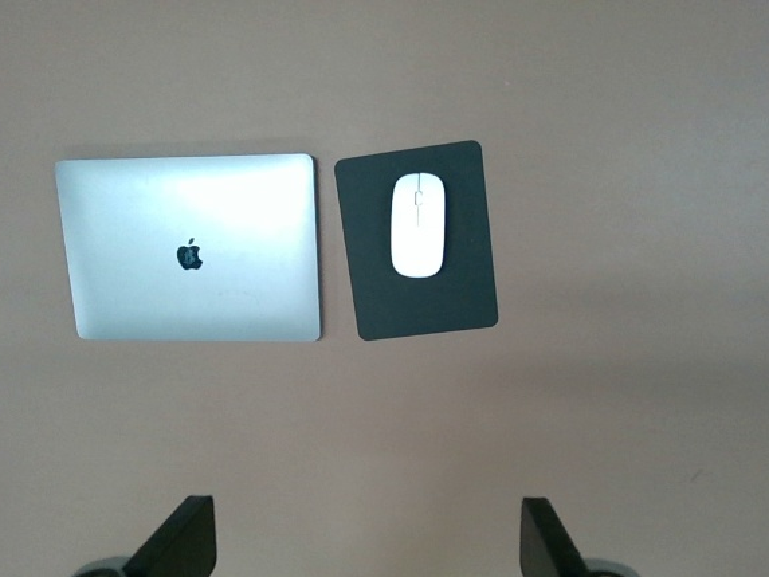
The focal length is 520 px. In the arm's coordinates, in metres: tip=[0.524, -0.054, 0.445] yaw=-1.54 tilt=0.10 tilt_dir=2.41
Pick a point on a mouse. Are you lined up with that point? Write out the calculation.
Mouse: at (418, 215)
Where the gripper would land: (419, 318)
Offset right in the image ~ 0.001 m
Offset up in the image ~ 0.116 m
Image right, in the arm's axes = (cos(yaw), sin(yaw)) = (cos(-1.54), sin(-1.54)) = (0.031, -1.000)
Image up, in the arm's axes = (-sin(yaw), cos(yaw)) = (1.000, 0.031)
Move = offset right * image right + offset up * image up = 0.001 * (0.031, -1.000) + 0.116 * (1.000, 0.031) = (0.116, 0.003) m
Goal = tip + move = (0.524, -0.054) + (0.116, 0.003) = (0.640, -0.051) m
Length of the move = sqrt(0.116**2 + 0.003**2) = 0.116 m
Lined up (within 0.02 m)? 0.116 >= 0.02, so no
